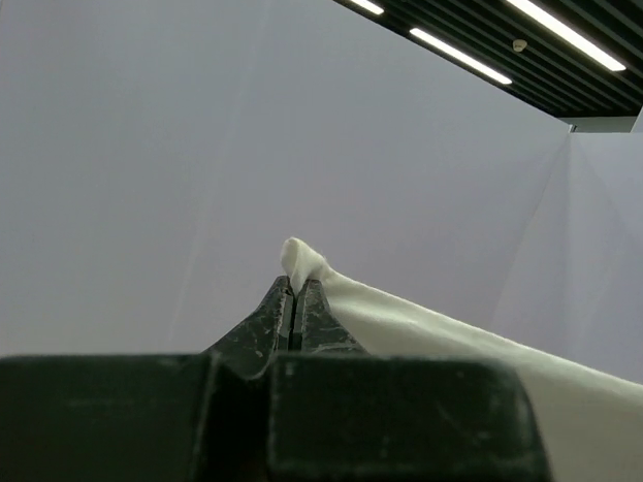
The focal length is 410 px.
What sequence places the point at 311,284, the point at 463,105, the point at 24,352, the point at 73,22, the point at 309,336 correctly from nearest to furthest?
the point at 309,336 < the point at 311,284 < the point at 73,22 < the point at 24,352 < the point at 463,105

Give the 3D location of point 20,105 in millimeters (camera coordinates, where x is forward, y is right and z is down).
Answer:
(646, -491, -220)

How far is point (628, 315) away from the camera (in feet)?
2.708

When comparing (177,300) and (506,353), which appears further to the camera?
(177,300)

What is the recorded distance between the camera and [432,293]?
1042mm

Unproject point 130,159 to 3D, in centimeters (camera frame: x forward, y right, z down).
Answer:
(72.5, -34.6, -14.7)

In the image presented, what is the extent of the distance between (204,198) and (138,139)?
157mm

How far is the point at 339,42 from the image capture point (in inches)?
31.42

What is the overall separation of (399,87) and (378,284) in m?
0.448

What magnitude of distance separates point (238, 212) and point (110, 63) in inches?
13.38

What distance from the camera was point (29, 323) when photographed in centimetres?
73.7

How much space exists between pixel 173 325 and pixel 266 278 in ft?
0.707

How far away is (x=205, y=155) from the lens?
769mm

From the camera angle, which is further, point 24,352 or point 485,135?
point 485,135

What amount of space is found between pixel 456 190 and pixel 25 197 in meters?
0.892

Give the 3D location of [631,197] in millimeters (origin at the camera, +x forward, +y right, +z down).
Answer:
(875, 668, -93)

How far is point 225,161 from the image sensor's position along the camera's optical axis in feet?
2.574

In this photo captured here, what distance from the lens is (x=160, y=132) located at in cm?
73.1

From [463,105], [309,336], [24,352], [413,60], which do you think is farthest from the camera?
[463,105]

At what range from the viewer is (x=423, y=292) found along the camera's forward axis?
3.382 ft

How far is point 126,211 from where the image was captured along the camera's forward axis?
74.6cm

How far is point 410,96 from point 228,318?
621 mm

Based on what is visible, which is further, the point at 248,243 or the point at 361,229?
the point at 361,229
